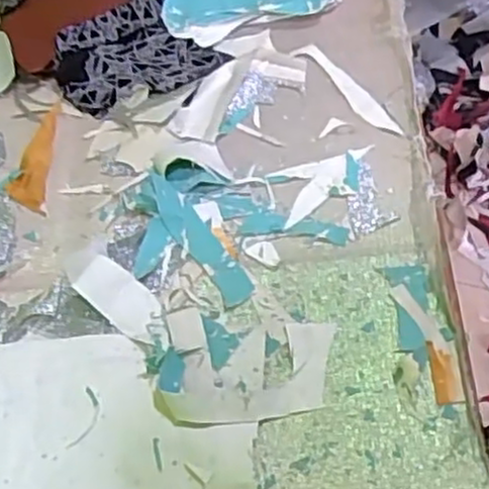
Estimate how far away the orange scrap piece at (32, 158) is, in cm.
70.0
